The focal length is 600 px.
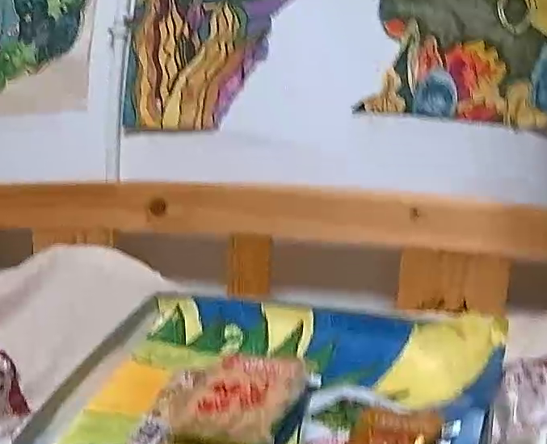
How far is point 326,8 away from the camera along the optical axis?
0.684m

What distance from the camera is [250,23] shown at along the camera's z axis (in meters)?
0.704

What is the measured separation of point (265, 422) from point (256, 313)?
197 mm

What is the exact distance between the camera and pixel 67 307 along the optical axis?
0.618 meters

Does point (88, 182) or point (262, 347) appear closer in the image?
point (262, 347)

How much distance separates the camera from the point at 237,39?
2.329 feet

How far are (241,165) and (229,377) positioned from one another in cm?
32.5

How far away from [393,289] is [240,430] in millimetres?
304

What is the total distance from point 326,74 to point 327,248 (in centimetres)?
20.5

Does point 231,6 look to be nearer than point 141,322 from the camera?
No

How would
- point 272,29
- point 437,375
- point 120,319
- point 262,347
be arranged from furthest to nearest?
point 272,29, point 120,319, point 262,347, point 437,375

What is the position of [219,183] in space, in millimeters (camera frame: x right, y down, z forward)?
(-60, -43, 665)

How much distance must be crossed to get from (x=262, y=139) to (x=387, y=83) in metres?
0.159

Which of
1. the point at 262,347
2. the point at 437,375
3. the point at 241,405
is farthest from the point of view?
the point at 262,347

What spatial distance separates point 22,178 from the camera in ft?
2.589

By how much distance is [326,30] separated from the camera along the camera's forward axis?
68.8cm

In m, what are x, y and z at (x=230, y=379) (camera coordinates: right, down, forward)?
(-0.035, 0.121, 0.457)

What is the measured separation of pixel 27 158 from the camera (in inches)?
30.89

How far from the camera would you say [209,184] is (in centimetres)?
66.6

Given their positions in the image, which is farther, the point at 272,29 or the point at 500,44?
the point at 272,29

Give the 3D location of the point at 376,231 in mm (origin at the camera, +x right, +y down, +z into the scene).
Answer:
(108, 9, 630)

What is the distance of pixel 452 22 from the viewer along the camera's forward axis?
65.5 centimetres

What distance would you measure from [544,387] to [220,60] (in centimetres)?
51.4
